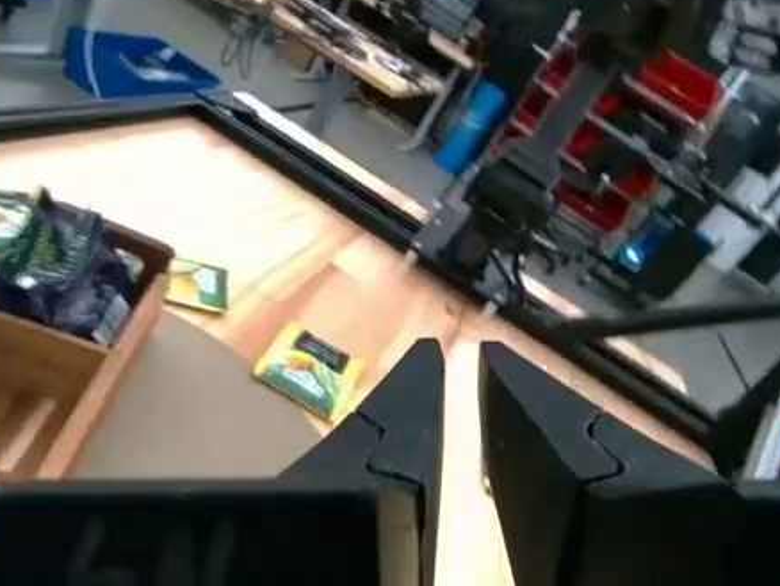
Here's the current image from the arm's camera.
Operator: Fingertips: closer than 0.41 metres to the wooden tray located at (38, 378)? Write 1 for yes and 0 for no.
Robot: 1
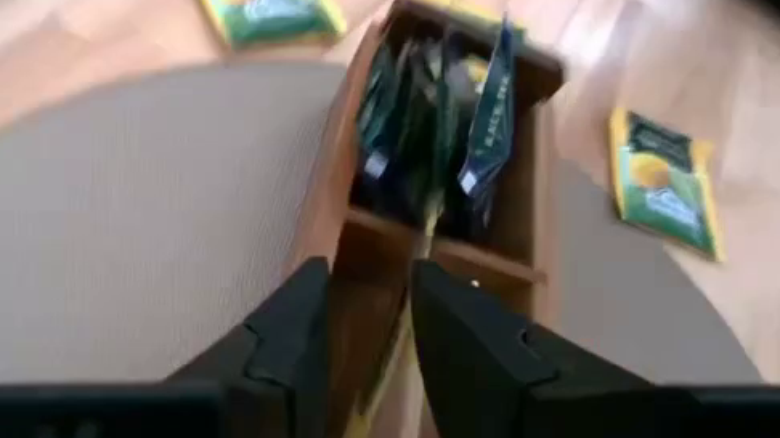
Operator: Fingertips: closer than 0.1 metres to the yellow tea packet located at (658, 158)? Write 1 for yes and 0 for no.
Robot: 0
